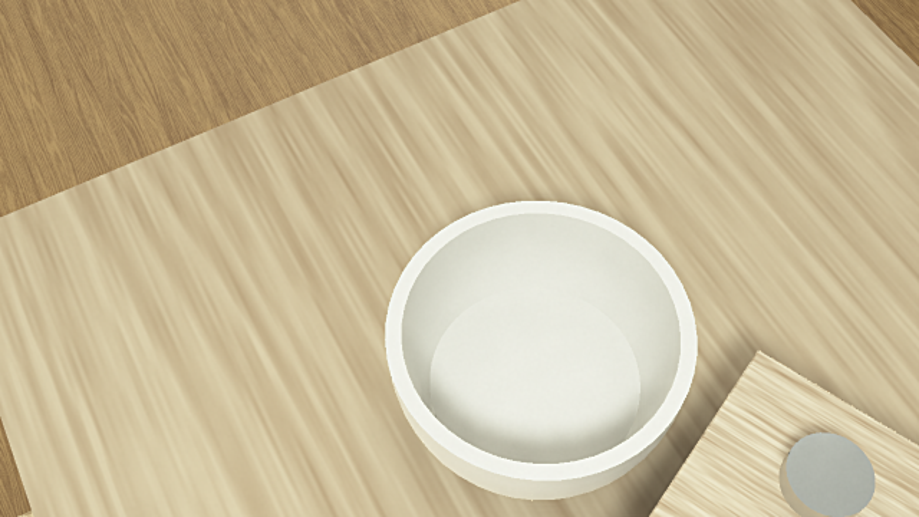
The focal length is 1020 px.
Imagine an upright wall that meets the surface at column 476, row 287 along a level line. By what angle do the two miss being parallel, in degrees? About 22°.
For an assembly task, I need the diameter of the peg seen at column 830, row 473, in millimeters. About 23 mm.
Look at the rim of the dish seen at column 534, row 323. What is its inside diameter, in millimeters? About 84 mm.
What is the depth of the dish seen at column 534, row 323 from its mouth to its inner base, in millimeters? About 37 mm.
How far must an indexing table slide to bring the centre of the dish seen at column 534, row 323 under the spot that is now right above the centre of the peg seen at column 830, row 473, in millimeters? About 89 mm.
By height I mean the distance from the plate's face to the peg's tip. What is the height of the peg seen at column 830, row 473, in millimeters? About 8 mm.
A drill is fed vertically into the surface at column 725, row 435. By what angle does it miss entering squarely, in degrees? About 0°.
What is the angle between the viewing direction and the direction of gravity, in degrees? About 31°.
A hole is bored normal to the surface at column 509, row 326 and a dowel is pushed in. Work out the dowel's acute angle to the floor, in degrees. About 90°.
